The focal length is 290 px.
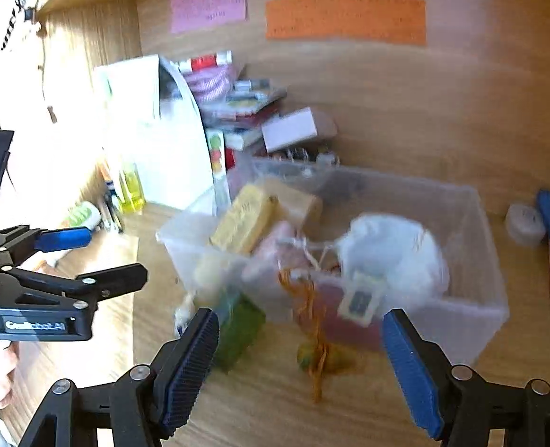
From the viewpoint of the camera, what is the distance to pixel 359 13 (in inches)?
10.84

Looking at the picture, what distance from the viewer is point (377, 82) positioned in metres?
0.317

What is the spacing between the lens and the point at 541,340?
0.164m

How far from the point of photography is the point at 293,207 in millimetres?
270

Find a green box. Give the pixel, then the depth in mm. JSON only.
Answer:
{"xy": [239, 334], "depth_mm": 189}

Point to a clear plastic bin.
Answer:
[488, 306]

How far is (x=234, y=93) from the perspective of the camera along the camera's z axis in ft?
1.117

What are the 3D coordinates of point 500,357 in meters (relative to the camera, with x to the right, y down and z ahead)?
(0.181, 0.107, 0.166)

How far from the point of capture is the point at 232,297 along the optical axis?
197 mm

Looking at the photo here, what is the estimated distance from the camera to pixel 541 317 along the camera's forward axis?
0.182 meters

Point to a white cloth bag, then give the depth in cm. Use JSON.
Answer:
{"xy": [393, 248], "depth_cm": 19.9}

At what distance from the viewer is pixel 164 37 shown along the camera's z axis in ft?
1.319

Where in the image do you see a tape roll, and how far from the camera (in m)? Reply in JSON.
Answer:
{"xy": [527, 222], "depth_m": 0.263}

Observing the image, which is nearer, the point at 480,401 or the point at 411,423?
the point at 480,401

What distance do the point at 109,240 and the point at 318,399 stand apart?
0.330 m

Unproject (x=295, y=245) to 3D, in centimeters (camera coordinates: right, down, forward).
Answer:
(1.5, 1.6, 20.9)

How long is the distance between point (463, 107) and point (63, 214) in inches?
22.89

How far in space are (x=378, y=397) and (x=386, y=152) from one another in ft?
0.983

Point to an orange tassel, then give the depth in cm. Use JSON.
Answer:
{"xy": [319, 348], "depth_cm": 18.7}

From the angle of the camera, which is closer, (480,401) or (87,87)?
(480,401)

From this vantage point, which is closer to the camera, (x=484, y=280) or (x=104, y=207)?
(x=484, y=280)

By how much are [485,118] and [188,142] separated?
36.5 cm
